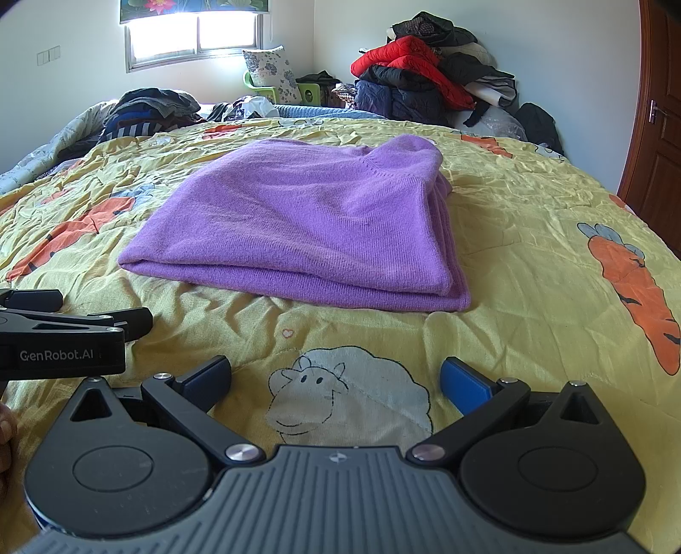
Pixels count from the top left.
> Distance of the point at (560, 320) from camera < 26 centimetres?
yes
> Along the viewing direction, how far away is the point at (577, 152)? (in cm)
approximately 133.6 centimetres
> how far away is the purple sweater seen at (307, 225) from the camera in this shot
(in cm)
approximately 20.9 centimetres
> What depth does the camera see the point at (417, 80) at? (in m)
approximately 1.239 metres
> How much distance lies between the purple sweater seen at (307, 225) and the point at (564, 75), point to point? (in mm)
approximately 2016 millimetres
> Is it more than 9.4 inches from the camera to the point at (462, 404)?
no
